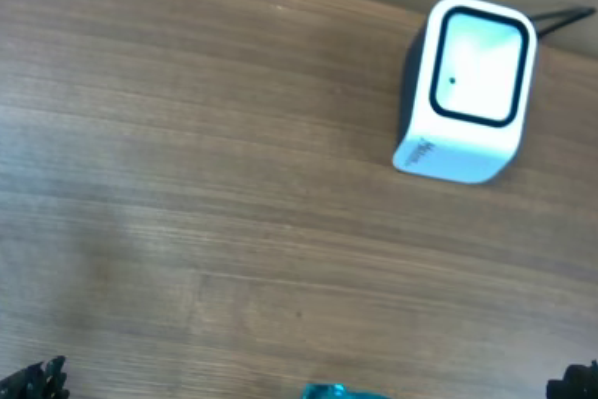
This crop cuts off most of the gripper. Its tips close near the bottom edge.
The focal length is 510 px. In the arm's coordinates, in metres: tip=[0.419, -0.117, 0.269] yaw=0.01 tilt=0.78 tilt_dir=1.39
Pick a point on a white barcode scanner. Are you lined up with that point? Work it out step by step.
White barcode scanner: pixel (472, 50)
Going straight down, the gripper lands at: (232, 381)
Error right in the image ≈ 0.164 m
Error up in the image ≈ 0.238 m
Image right, in the arm's axes = (cos(yaw), sin(yaw)) = (cos(0.01), sin(0.01)) = (1.000, 0.010)
Image up, in the arm's axes = (-sin(yaw), cos(yaw)) = (-0.010, 1.000)
Move = error right × image right + error up × image up = 0.164 × (1.000, 0.010) + 0.238 × (-0.010, 1.000) = (0.162, 0.240) m
Goal = tip + move = (0.419, -0.117) + (0.162, 0.240) = (0.581, 0.123) m
Length of the move = √(0.162² + 0.240²) = 0.290 m
Lined up (within 0.02 m)? 0.290 ≥ 0.02, so no
